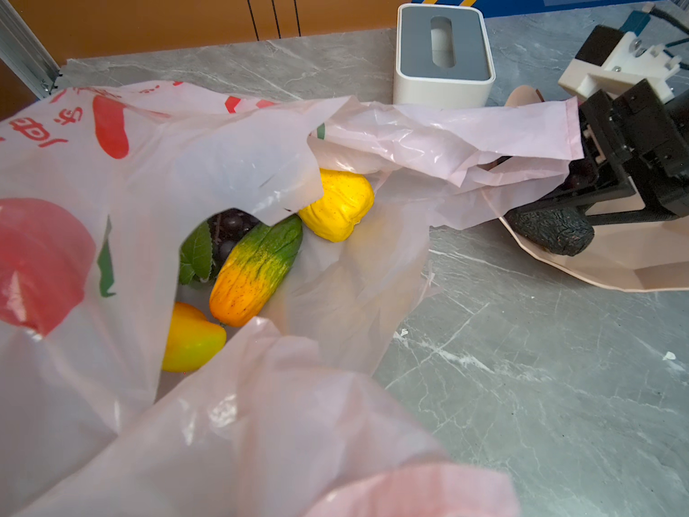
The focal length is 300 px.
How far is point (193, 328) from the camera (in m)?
0.227
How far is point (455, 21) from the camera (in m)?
0.432
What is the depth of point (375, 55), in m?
0.495
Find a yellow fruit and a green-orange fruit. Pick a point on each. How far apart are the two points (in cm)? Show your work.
Yellow fruit: at (332, 216), depth ≈ 28.3 cm
Green-orange fruit: at (257, 267), depth ≈ 26.1 cm
Gap across the image ≈ 7.6 cm
Depth gap = 28.3 - 26.1 = 2.2 cm
Total distance = √(gap across the image² + depth gap²) = √(7.6² + 2.2²) = 7.9 cm
